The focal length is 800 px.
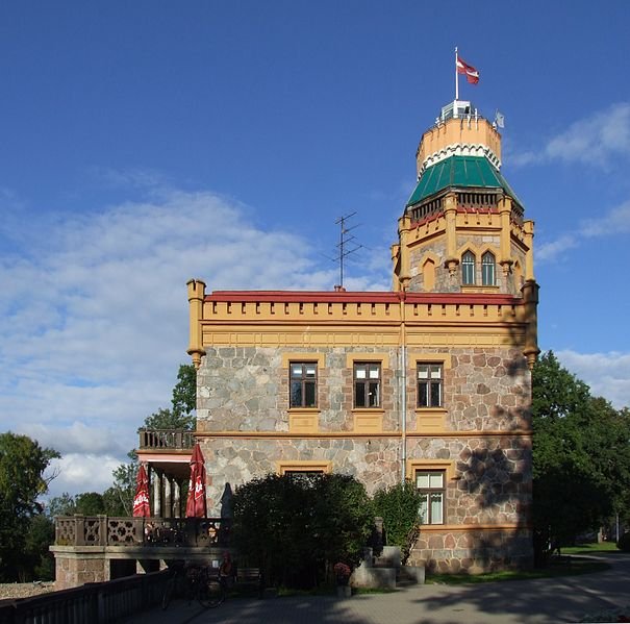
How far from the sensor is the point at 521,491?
24141 millimetres

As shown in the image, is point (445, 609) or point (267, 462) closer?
point (445, 609)

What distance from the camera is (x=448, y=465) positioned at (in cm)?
2403

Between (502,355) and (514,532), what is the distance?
5338 mm

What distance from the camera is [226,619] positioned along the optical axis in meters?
14.4

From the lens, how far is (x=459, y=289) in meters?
37.1

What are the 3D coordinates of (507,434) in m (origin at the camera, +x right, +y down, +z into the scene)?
(5.85, 3.73, 24.28)

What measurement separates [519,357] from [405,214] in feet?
56.6

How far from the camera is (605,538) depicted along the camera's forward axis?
77.7 metres

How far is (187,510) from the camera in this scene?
2200 centimetres

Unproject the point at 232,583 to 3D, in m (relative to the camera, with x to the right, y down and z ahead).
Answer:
(-1.91, 6.30, 18.52)

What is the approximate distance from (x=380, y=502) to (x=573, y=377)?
23586mm

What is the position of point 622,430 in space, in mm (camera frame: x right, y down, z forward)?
(18147, 7013, 47219)

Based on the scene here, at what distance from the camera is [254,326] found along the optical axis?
2436 cm

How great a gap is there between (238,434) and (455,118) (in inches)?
974

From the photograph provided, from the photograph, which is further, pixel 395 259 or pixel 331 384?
pixel 395 259

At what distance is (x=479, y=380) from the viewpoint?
2466 cm

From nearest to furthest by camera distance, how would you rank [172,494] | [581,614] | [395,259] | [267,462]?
[581,614]
[267,462]
[172,494]
[395,259]

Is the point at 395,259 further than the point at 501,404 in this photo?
Yes

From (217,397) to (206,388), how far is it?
0.42 metres

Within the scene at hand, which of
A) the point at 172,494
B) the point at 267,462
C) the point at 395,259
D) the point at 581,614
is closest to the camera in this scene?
the point at 581,614

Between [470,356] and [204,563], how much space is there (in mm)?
10071

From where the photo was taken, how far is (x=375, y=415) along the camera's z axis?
24.2 metres
